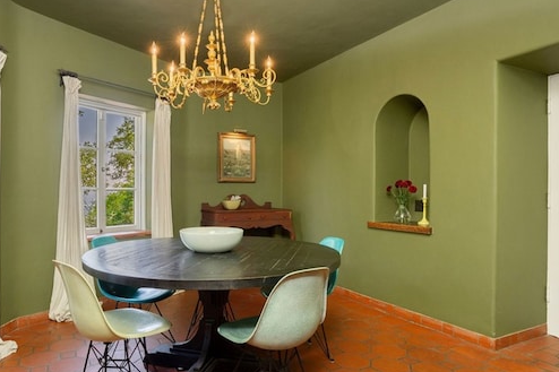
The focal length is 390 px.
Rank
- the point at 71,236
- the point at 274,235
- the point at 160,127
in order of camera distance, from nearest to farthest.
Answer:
the point at 71,236, the point at 160,127, the point at 274,235

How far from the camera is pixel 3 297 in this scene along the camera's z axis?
293 centimetres

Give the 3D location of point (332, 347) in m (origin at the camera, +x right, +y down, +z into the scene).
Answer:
(0.38, 1.18, 2.87)

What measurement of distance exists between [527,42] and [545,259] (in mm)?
1708

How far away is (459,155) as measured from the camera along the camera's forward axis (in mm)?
3120

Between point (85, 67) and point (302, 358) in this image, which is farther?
point (85, 67)

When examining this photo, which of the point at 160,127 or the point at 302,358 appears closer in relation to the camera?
the point at 302,358

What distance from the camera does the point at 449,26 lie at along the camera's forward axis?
10.4 ft

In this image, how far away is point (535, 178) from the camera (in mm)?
3137

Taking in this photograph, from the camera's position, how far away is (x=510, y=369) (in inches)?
102

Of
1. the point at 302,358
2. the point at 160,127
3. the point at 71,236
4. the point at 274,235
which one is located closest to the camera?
the point at 302,358

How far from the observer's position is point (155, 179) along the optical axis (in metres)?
4.03

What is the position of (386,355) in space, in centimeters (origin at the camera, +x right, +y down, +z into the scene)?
(74, 118, 276)

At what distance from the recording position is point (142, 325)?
199cm

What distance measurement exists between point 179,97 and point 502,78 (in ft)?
10.5

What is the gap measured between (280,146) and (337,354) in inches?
124

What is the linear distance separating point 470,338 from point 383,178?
1.58 m

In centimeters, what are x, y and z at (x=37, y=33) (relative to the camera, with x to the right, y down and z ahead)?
(-205, -129, 319)

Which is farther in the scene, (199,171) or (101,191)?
(199,171)

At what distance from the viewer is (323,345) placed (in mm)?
2888

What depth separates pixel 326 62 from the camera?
14.7 ft

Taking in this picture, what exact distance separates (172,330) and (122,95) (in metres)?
2.35

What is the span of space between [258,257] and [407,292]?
6.02 feet
